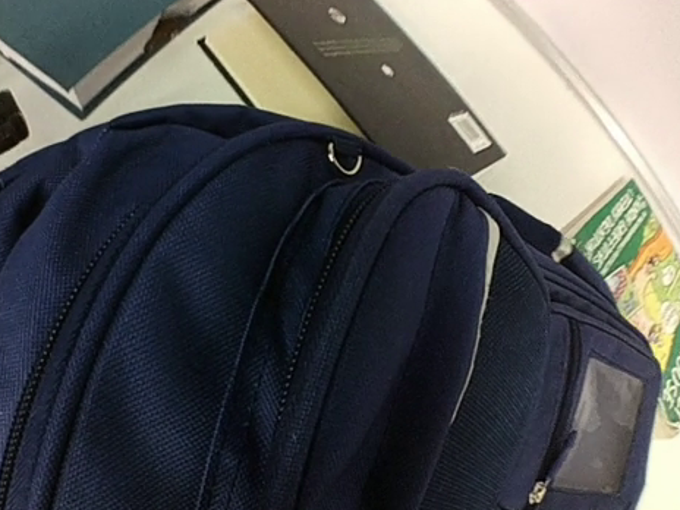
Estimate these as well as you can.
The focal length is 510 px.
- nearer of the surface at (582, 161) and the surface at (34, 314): the surface at (34, 314)
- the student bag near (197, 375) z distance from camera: 4 in
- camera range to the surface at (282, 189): 5 in
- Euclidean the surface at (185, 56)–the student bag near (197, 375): 13 in
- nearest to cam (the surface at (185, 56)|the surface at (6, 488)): the surface at (6, 488)
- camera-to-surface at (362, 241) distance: 4 in
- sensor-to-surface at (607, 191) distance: 17 in
